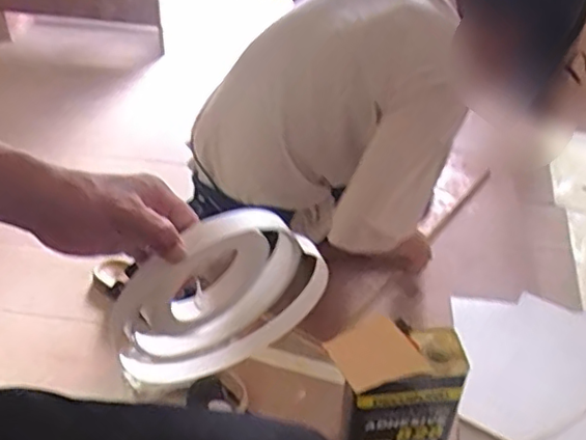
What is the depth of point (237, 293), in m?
0.599
